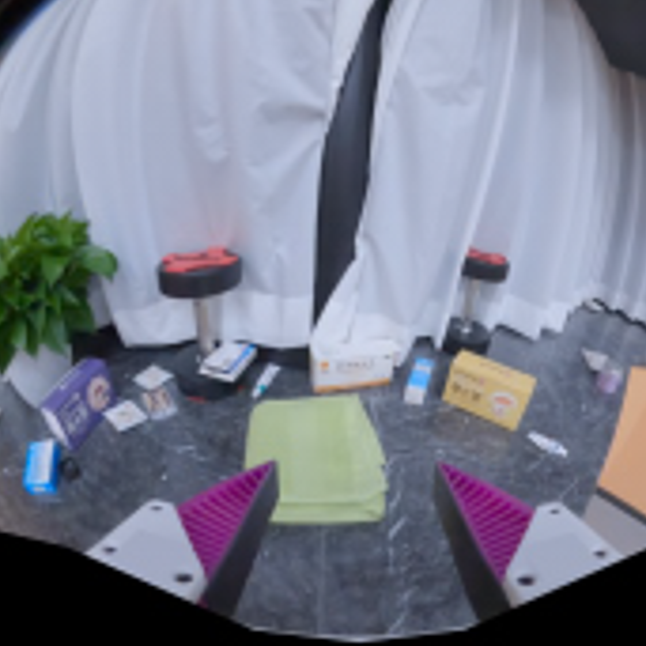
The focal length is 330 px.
Q1. Distance of the point at [357, 564] from the lens? Round it.
A1. approx. 13 inches

Q2. Depth to the point at [326, 545], please. Round it.
A2. approx. 14 inches

Q3. How far are the point at [330, 285] and the point at [489, 232] from each other? Round it.
A3. approx. 18 inches

Q4. What's the camera's distance to the point at [553, 345]? Round it.
A4. approx. 35 inches

Q5. How far does the camera sit from the point at [557, 300]? Round it.
A5. approx. 35 inches

Q6. Is the point at [489, 232] farther from the camera than the point at [255, 160], or is it the other way around?
A6. the point at [489, 232]

Q7. Give me the depth of the point at [330, 285]. Round it.
A7. approx. 26 inches

